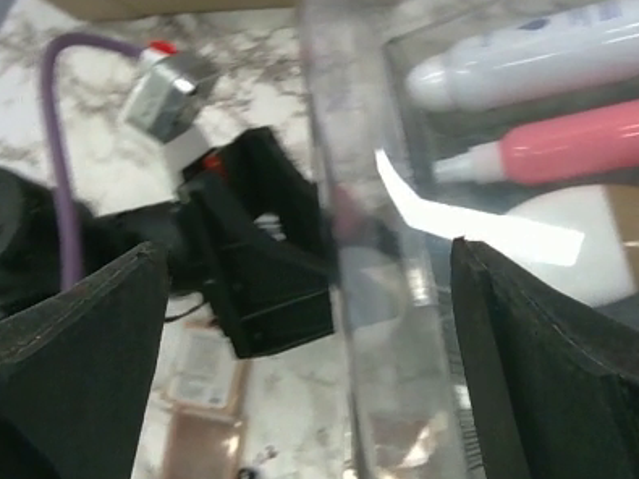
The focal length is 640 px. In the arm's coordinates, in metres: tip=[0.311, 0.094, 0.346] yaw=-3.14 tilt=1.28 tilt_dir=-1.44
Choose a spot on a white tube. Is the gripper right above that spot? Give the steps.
White tube: pixel (557, 46)
Going straight down, the gripper lands at: (529, 365)
Error right in the picture ≈ 0.055 m
Error up in the picture ≈ 0.147 m
Picture right, in the arm's axes = (cos(yaw), sin(yaw)) = (cos(-3.14), sin(-3.14)) = (-1.000, -0.002)
Picture up, in the arm's axes = (-sin(yaw), cos(yaw)) = (0.002, -1.000)
Move = error right * picture right + error up * picture up = 0.055 * (-1.000, -0.002) + 0.147 * (0.002, -1.000) = (-0.055, -0.147) m
Goal = tip + move = (0.311, 0.094) + (-0.055, -0.147) = (0.256, -0.053) m
Length of the move = sqrt((-0.055)^2 + (-0.147)^2) = 0.157 m
Lined up (within 0.02 m)? 0.157 >= 0.02, so no
